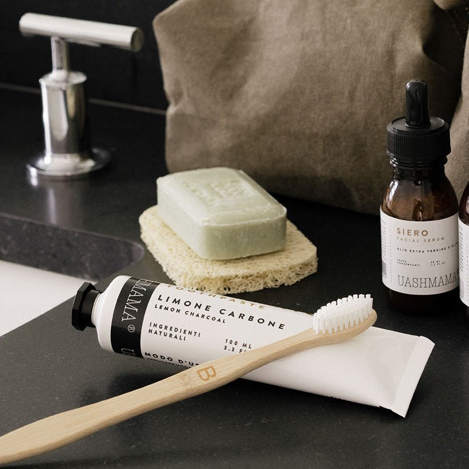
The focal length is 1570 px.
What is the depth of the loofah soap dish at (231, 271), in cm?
86.7
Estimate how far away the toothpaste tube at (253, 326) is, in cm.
75.5
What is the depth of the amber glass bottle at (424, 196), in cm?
79.5
